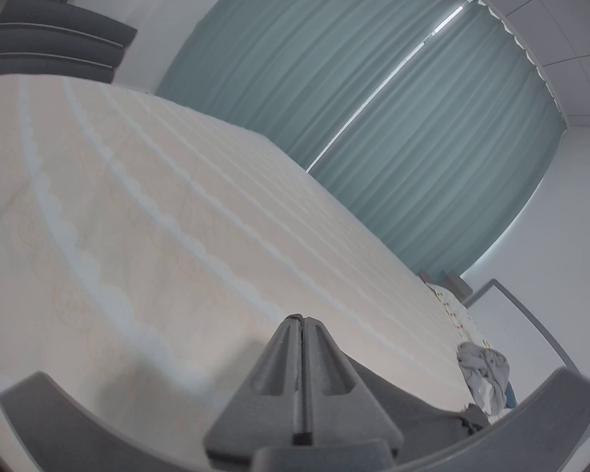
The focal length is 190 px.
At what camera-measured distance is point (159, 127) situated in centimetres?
23.4

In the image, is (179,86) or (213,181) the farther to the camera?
(179,86)

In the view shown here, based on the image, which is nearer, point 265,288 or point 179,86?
point 265,288

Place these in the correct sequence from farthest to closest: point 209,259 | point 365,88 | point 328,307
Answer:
1. point 365,88
2. point 328,307
3. point 209,259

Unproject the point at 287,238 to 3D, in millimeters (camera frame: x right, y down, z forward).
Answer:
(-11, 4, 268)

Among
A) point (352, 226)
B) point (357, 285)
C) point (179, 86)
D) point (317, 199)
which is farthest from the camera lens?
point (179, 86)

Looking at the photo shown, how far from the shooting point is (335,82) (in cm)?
104.2

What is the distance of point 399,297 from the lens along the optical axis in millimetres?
443

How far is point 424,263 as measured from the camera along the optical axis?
1424 millimetres

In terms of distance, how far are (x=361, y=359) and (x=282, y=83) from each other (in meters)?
1.541

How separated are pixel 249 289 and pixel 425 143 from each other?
1520 mm

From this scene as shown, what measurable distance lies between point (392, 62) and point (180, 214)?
1611mm

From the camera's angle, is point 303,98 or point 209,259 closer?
point 209,259

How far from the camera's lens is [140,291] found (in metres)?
0.089

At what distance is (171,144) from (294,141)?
1179 millimetres

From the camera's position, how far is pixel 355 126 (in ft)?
3.746

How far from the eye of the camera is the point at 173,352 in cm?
8.1

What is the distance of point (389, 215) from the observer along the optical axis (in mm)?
1332

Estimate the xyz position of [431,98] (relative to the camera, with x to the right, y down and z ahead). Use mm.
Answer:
(976, -968, 945)

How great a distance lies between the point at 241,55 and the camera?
105.0 cm

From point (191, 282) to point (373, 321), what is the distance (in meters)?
0.250

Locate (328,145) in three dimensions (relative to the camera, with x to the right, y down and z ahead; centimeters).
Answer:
(23.7, -63.7, 122.5)

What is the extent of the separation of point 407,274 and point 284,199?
83.4cm
